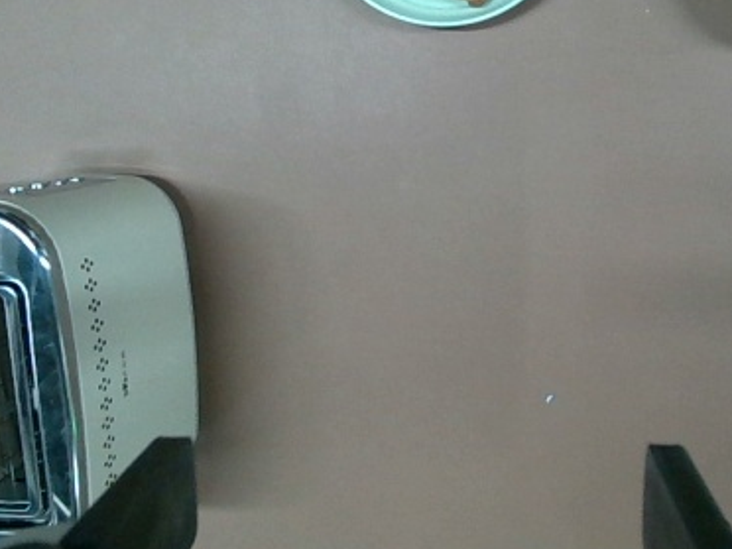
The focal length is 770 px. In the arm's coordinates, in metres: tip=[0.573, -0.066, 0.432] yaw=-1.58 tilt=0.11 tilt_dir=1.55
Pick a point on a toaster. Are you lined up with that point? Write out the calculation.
Toaster: at (20, 355)
Where the gripper would land: (519, 228)
Gap right in the image ≈ -0.300 m
Gap up in the image ≈ -0.055 m
Image right, in the arm's axes = (cos(yaw), sin(yaw)) = (cos(-1.58), sin(-1.58)) = (-0.009, -1.000)
Image up, in the arm's axes = (-sin(yaw), cos(yaw)) = (1.000, -0.009)
Move = gap right × image right + gap up × image up = -0.300 × (-0.009, -1.000) + (-0.055) × (1.000, -0.009) = (-0.052, 0.300) m
Target = tip + move = (0.573, -0.066) + (-0.052, 0.300) = (0.521, 0.234) m
Distance to move = √((-0.052)² + 0.300²) = 0.304 m
Lined up (within 0.02 m)? 0.304 ≥ 0.02, so no
